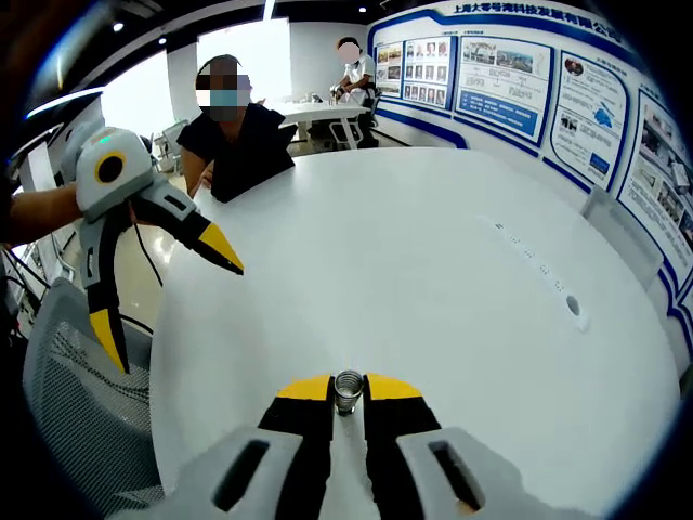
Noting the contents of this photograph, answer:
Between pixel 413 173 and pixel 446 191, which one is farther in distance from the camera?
pixel 413 173

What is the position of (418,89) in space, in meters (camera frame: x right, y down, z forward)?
(0.960, -2.519, 2.398)

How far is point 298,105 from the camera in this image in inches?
86.95

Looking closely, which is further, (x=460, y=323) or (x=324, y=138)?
(x=324, y=138)

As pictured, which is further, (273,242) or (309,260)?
(273,242)

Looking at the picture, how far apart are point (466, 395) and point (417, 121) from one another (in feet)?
11.571

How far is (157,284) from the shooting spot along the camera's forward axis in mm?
1237

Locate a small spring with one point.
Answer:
(347, 391)

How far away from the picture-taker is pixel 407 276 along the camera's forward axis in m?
0.281

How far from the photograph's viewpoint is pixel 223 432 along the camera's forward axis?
5.60 inches

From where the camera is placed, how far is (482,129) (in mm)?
1812

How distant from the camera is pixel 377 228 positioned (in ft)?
1.156

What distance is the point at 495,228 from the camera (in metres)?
0.369

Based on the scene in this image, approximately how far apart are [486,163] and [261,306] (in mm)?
872

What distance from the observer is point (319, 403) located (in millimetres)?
75

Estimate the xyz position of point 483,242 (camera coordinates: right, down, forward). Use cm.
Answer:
(22.3, -4.3, 33.7)

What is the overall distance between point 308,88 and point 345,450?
462.4cm

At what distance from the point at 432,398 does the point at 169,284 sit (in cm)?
36.9
